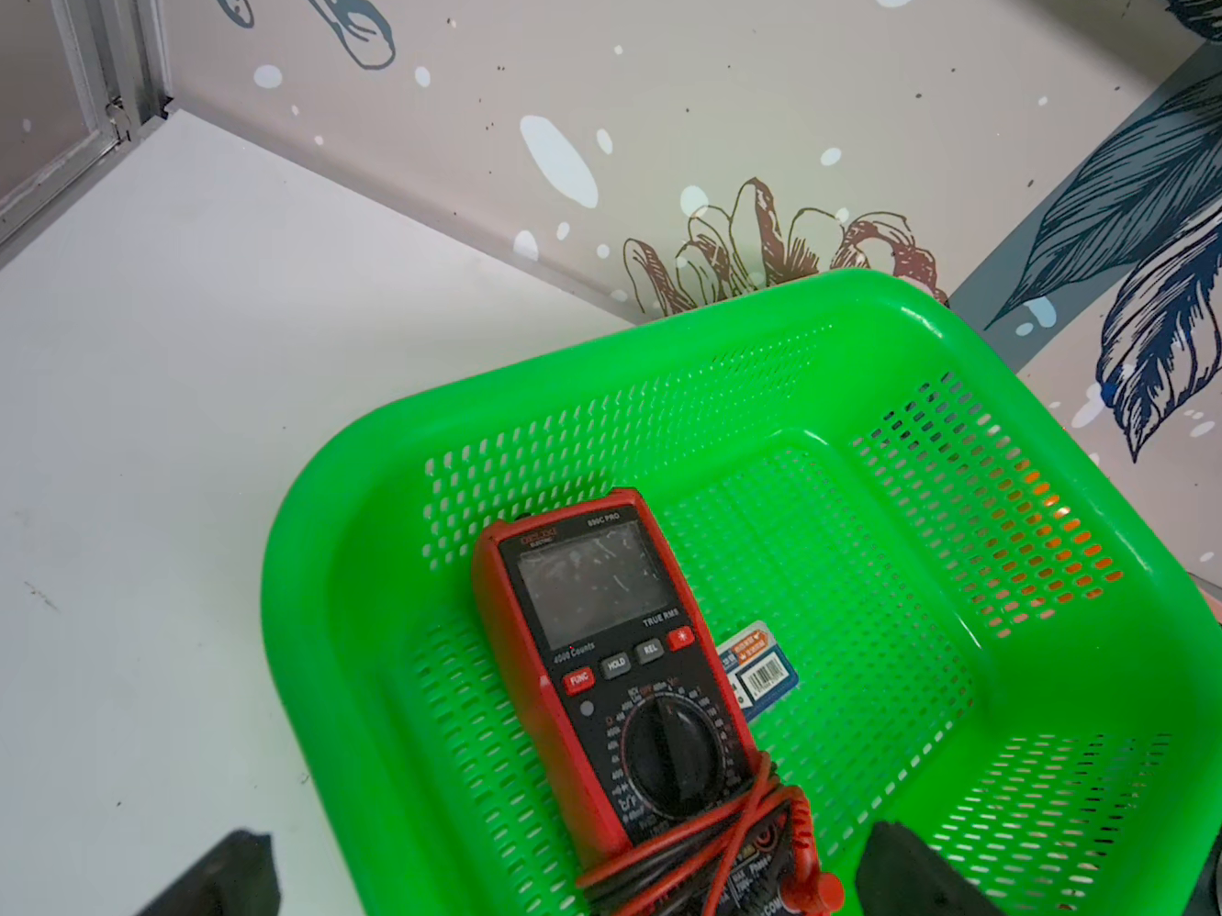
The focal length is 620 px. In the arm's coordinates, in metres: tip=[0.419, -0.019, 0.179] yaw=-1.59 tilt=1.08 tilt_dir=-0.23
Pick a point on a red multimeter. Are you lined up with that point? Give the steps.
Red multimeter: at (614, 726)
Spot straight below the gripper: (457, 883)
Error right in the image: about 0.058 m
Error up in the image: about 0.048 m
Image right, in the arm's axes = (cos(yaw), sin(yaw)) = (cos(-1.59), sin(-1.59)) = (-0.019, -1.000)
Image up, in the arm's axes = (-sin(yaw), cos(yaw)) = (1.000, -0.019)
Move = error right * image right + error up * image up = 0.058 * (-0.019, -1.000) + 0.048 * (1.000, -0.019) = (0.047, -0.059) m
Target = tip + move = (0.419, -0.019) + (0.047, -0.059) = (0.466, -0.078) m
Distance to move = sqrt(0.047^2 + (-0.059)^2) = 0.075 m
Lined up (within 0.02 m)? 0.075 >= 0.02, so no
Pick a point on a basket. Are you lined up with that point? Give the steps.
Basket: at (529, 394)
Spot straight below the gripper: (457, 883)
Error right in the image: about 0.009 m
Error up in the image: about 0.147 m
Image right, in the arm's axes = (cos(yaw), sin(yaw)) = (cos(-1.59), sin(-1.59)) = (-0.019, -1.000)
Image up, in the arm's axes = (-sin(yaw), cos(yaw)) = (1.000, -0.019)
Move = error right * image right + error up * image up = 0.009 * (-0.019, -1.000) + 0.147 * (1.000, -0.019) = (0.147, -0.012) m
Target = tip + move = (0.419, -0.019) + (0.147, -0.012) = (0.566, -0.031) m
Distance to move = sqrt(0.147^2 + (-0.012)^2) = 0.147 m
Lined up (within 0.02 m)? 0.147 >= 0.02, so no
